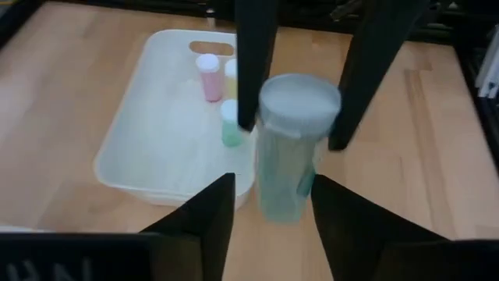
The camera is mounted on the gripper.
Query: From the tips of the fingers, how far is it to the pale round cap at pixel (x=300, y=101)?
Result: 4.4 cm.
